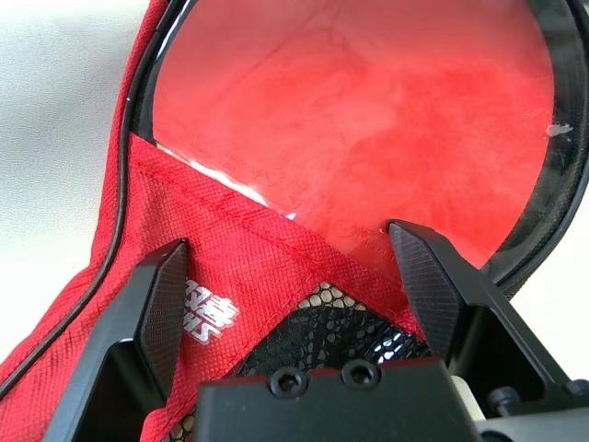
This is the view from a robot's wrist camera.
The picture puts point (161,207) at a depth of 14.2 centimeters.
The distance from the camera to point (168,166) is 14.6 centimeters.
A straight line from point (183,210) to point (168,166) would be 2.0 centimeters long.
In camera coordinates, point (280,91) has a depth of 15.6 centimeters.
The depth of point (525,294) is 16.1 centimeters.
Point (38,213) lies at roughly 15.4 centimeters from the camera.
